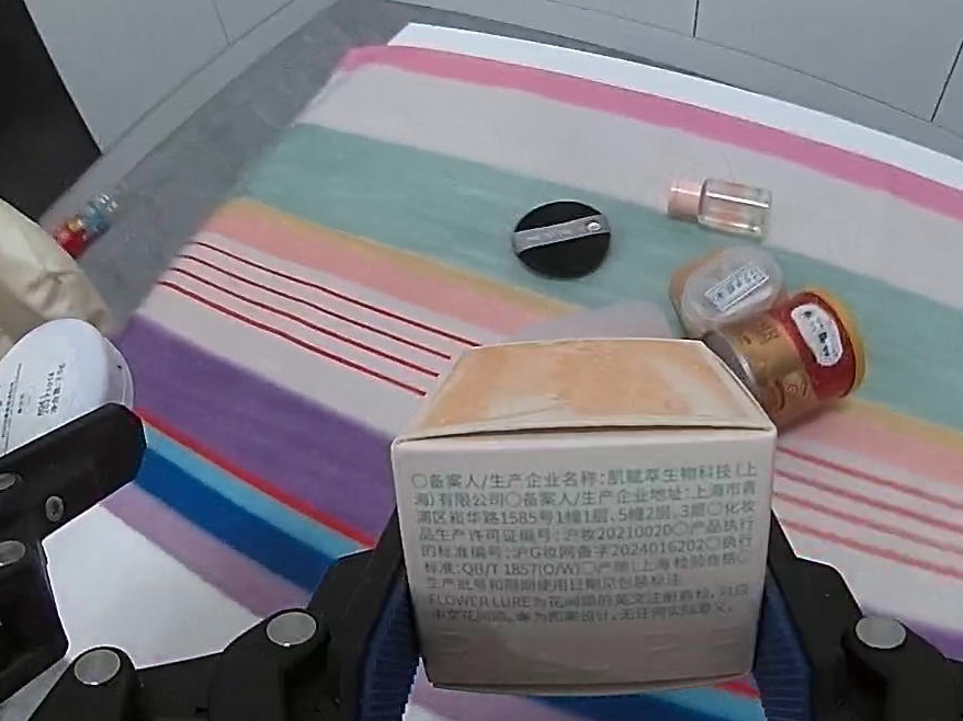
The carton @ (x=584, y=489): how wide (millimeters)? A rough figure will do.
50 mm
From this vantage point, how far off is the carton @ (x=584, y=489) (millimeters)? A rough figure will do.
86 mm
